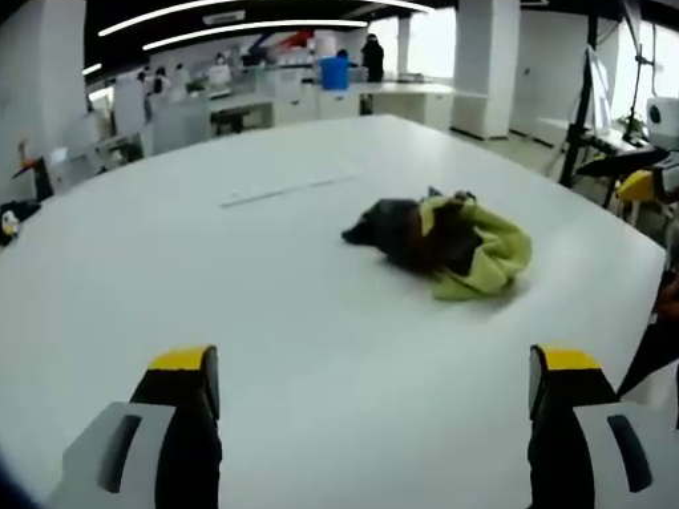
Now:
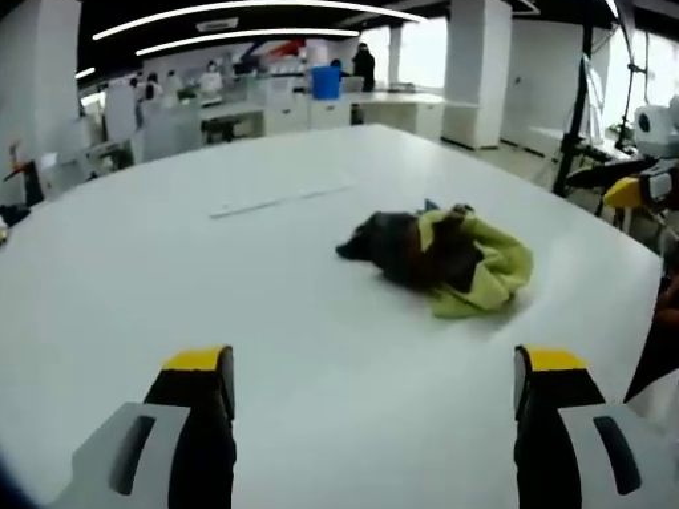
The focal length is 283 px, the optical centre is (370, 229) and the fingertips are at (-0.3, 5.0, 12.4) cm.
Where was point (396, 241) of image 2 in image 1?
[399, 226]
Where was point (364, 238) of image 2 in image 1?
[369, 224]
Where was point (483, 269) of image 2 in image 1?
[481, 253]
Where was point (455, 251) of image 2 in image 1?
[455, 236]
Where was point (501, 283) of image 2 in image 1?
[499, 267]
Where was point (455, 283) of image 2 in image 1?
[454, 267]
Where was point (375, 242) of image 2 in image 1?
[379, 228]
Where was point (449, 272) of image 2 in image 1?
[449, 256]
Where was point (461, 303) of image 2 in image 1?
[461, 286]
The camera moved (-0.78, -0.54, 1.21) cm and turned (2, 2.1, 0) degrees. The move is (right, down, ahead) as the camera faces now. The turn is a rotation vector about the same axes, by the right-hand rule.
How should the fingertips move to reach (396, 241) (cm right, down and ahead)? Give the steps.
Match in image 1: (399, 226)
Lens distortion: small
Corrected for the turn = (399, 226) rotated by (-2, -2.1, 0) degrees = (389, 236)
Shift in x = 389 - 396 = -7 px, too small to triangulate
Depth by eye ≈ 31.9 cm
Right of the camera = (x - centre x) × depth / focal length = (396 - 370) × 31.9 / 283 = 2.9 cm
Down from the camera = (y - centre y) × depth / focal length = (241 - 229) × 31.9 / 283 = 1.4 cm
Offset = (right, down, depth) - fingertips = (2.9, 1.4, 31.9) - (-0.3, 5.0, 12.4) = (3.2, -3.6, 19.5) cm
Between the fingers? no
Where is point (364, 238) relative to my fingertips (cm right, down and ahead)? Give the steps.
Match in image 1: (369, 224)
Lens distortion: small
Corrected for the turn = (369, 224) rotated by (-2, -2.1, 0) degrees = (359, 234)
Shift in x = 359 - 364 = -5 px, too small to triangulate
Depth by eye ≈ 36.6 cm
Right of the camera = (x - centre x) × depth / focal length = (364 - 370) × 36.6 / 283 = -0.8 cm
Down from the camera = (y - centre y) × depth / focal length = (238 - 229) × 36.6 / 283 = 1.2 cm
Offset = (right, down, depth) - fingertips = (-0.8, 1.2, 36.6) - (-0.3, 5.0, 12.4) = (-0.5, -3.8, 24.2) cm
Between the fingers? no
